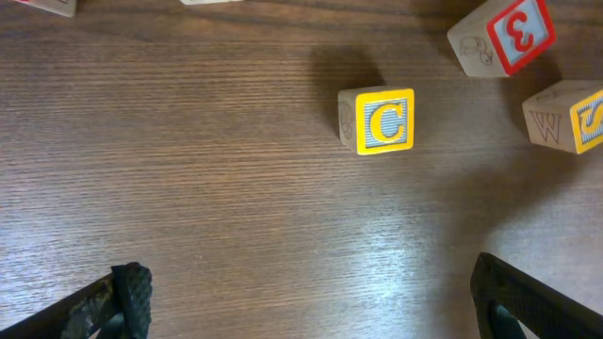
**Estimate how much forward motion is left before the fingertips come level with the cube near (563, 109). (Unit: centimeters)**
Around 9.3 centimeters forward.

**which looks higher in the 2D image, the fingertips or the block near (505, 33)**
The block near (505, 33) is higher in the 2D image.

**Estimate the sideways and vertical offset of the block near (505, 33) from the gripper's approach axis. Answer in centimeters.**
The gripper should go 9.7 centimeters to the right and 6.7 centimeters up.

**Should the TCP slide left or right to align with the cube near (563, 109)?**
Confirmed: right.

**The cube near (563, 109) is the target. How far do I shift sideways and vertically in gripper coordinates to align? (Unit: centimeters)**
To line the gripper up with the cube near (563, 109) in its own frame, it should move 14.4 centimeters to the right and 2.9 centimeters up.

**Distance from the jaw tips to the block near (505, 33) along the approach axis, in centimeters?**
8.8 centimeters more.

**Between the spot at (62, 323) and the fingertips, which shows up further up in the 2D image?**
In the 2D image, the fingertips appear further up.

